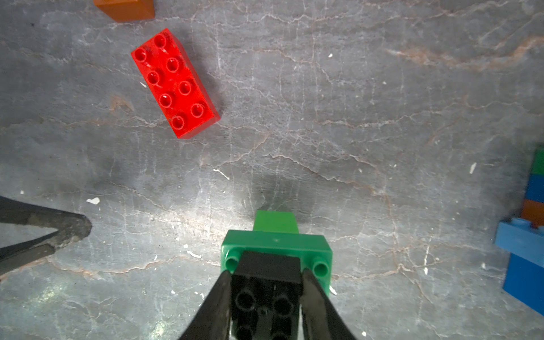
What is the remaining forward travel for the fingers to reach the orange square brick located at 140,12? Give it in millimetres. 110 mm
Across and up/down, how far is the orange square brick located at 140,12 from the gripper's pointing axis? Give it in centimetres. 9.4 cm left, then 12.2 cm up
